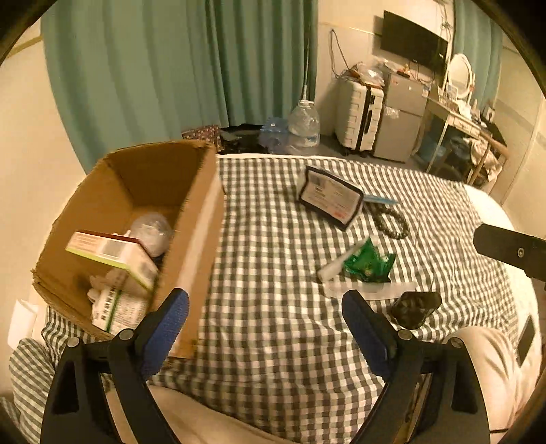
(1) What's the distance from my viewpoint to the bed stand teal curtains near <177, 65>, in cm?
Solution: 95.0 centimetres
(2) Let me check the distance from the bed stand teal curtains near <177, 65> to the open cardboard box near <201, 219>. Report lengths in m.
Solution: 1.386 metres
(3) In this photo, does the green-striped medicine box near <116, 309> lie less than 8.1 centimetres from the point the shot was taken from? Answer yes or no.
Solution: no
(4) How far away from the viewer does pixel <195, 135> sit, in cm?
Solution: 139.5 centimetres
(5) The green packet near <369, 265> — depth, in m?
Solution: 0.283 metres
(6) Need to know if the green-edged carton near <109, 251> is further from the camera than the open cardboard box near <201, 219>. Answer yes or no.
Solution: no
